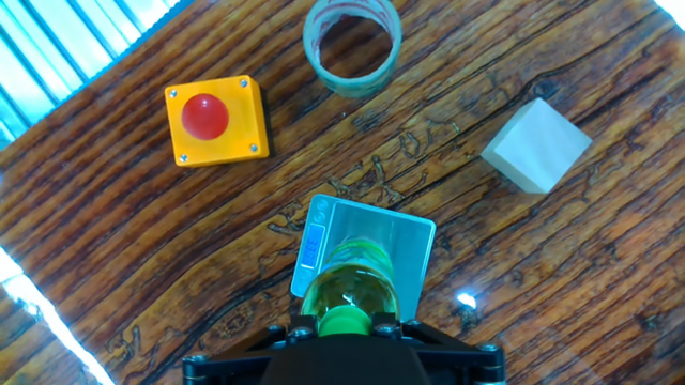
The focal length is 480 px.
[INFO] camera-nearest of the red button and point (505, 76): red button
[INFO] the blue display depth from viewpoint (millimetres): 480
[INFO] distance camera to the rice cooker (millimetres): No rice cooker in view
